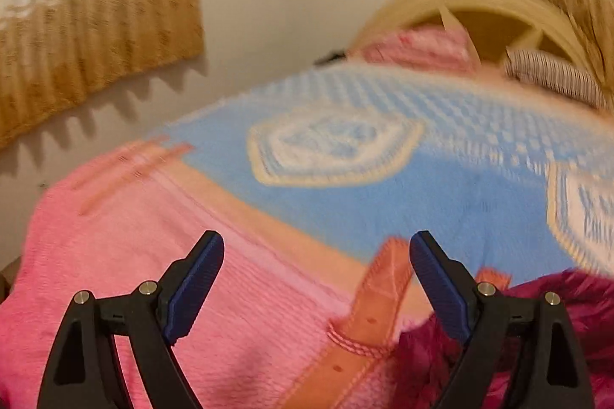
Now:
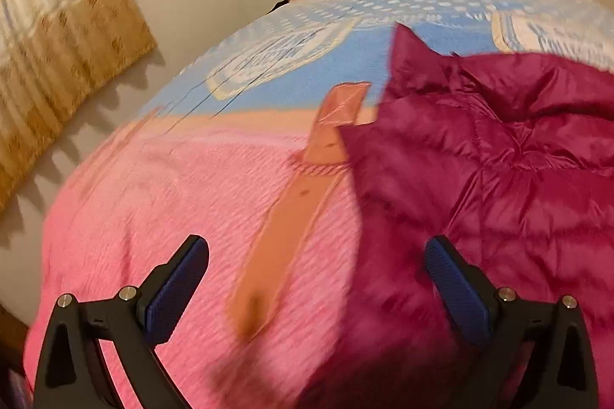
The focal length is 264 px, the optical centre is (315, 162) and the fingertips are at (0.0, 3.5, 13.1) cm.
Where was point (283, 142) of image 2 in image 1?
[324, 296]
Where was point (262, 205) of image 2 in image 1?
[293, 367]
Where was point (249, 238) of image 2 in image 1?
[277, 395]
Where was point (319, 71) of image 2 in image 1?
[376, 204]
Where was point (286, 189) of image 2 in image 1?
[321, 357]
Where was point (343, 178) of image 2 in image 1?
[377, 365]
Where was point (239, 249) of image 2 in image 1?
[266, 402]
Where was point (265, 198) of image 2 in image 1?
[296, 359]
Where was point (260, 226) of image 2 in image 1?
[288, 388]
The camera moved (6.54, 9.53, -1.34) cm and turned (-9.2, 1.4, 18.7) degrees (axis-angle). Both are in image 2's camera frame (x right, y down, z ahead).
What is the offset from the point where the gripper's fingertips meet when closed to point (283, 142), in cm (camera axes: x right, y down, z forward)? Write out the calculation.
Same point in image 1: (324, 296)
Lens distortion: too large to triangulate
Depth by eye: about 24.3 cm
Right of the camera = (x - centre x) * depth / focal length = (283 - 315) * 24.3 / 264 = -2.9 cm
Down from the camera = (y - centre y) * depth / focal length = (142 - 162) * 24.3 / 264 = -1.8 cm
From the fingertips = (right, down, depth) - fingertips = (-2.9, -1.8, 24.3) - (0.0, 3.5, 13.1) = (-2.9, -5.3, 11.2) cm
If I closed now, would that point be between the fingertips? no
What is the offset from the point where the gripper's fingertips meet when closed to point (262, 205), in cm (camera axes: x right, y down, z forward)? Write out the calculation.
Same point in image 1: (293, 367)
Lens distortion: too large to triangulate
Depth by eye: about 19.2 cm
Right of the camera = (x - centre x) * depth / focal length = (262 - 315) * 19.2 / 264 = -3.9 cm
Down from the camera = (y - centre y) * depth / focal length = (205 - 162) * 19.2 / 264 = 3.1 cm
From the fingertips = (right, down, depth) - fingertips = (-3.9, 3.1, 19.2) - (0.0, 3.5, 13.1) = (-3.9, -0.4, 6.1) cm
If I closed now, would that point be between the fingertips? no
